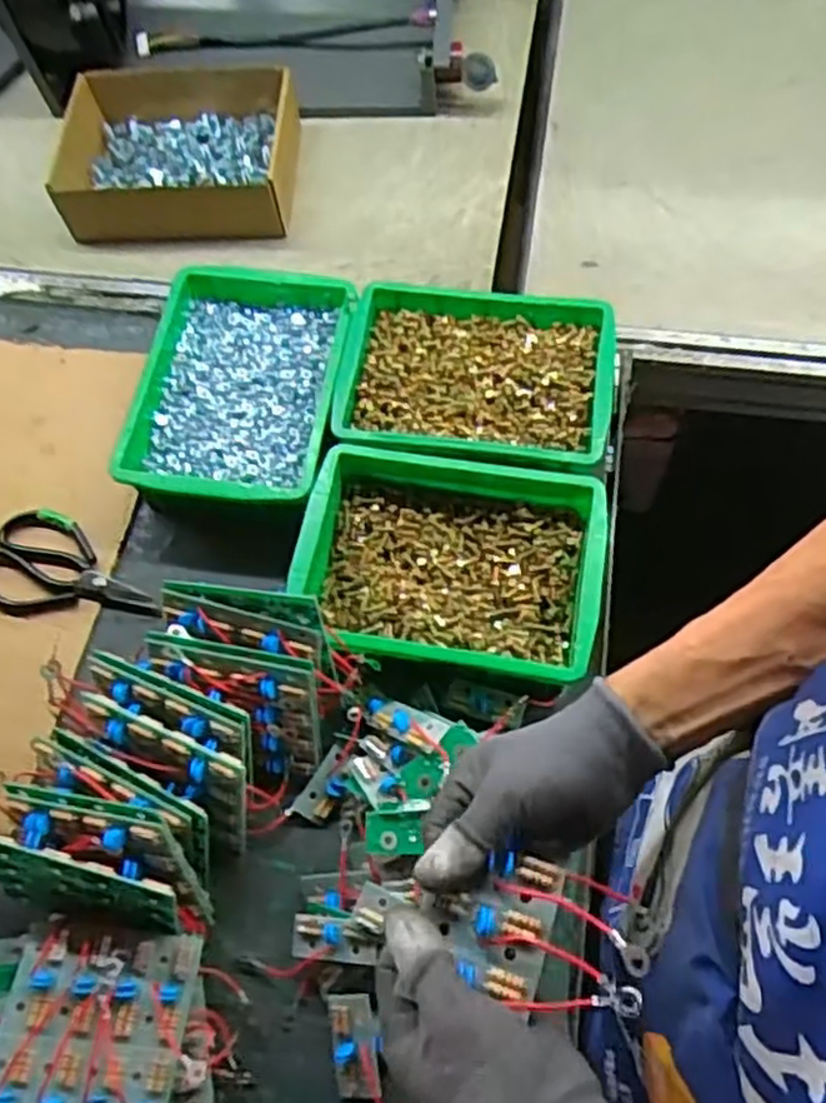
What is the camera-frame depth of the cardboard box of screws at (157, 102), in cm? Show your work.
Opposite edges: (53, 156), (298, 155)
True size across the view ≈ 27.7 cm
Size in pixels = √((298 - 53)² + (156 - 155)²) = 245 px
Focal length ≈ 840 px
Distance = focal length × true size / size in pixels = 840 × 27.7 / 245 = 95.0 cm
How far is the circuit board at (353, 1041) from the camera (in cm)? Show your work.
Opposite edges: (350, 993), (361, 1102)
True size across the view ≈ 7.5 cm
Size in pixels = √((361 - 350)² + (1102 - 993)²) = 110 px
Distance = focal length × true size / size in pixels = 840 × 7.5 / 110 = 57.3 cm
